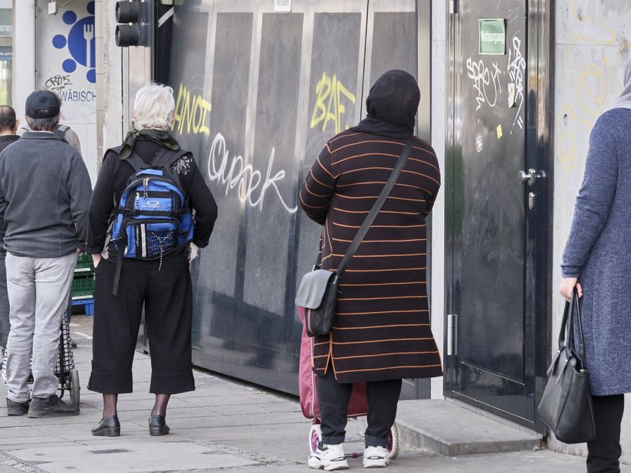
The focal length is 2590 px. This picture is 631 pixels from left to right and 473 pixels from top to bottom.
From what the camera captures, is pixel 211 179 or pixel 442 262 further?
pixel 211 179

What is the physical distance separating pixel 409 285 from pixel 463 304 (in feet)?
7.27

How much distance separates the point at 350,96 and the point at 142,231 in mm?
2972

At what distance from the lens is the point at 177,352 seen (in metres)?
13.5

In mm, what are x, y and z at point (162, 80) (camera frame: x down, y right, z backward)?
(-1222, -1192, -20235)

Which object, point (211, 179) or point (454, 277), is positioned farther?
point (211, 179)

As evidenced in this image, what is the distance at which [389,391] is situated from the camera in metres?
11.5

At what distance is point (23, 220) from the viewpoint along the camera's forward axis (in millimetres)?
14378

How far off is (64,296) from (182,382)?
55.4 inches

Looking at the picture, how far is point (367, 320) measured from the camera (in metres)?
11.3

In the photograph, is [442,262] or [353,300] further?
[442,262]

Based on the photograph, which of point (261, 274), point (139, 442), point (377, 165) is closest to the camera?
point (377, 165)

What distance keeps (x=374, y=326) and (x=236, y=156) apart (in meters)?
6.80

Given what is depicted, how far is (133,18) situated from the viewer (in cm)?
1978

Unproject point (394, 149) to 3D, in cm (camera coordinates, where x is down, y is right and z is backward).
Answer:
(-38, 35, -1132)

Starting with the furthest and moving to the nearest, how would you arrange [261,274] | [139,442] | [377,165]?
1. [261,274]
2. [139,442]
3. [377,165]

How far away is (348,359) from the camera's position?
11291mm

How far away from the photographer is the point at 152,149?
43.3 feet

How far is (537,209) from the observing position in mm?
12327

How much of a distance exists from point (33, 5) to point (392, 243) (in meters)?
15.9

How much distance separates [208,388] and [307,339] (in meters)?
5.41

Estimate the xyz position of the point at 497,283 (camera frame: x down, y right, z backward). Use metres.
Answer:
(0.23, 0.92, -13.00)

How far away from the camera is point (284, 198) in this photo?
16.8 metres
